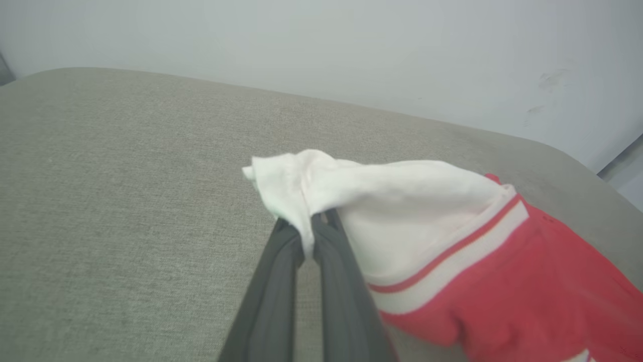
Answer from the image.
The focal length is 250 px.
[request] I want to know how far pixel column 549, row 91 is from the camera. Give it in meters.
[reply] about 0.693 m
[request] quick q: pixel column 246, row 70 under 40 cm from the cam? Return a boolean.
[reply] false
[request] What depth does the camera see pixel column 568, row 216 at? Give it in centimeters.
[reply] about 32.4 cm
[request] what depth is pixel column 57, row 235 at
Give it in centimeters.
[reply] about 17.5 cm
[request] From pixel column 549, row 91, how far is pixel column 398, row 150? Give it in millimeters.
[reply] about 685 mm
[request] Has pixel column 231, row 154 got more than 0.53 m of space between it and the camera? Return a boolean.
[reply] false
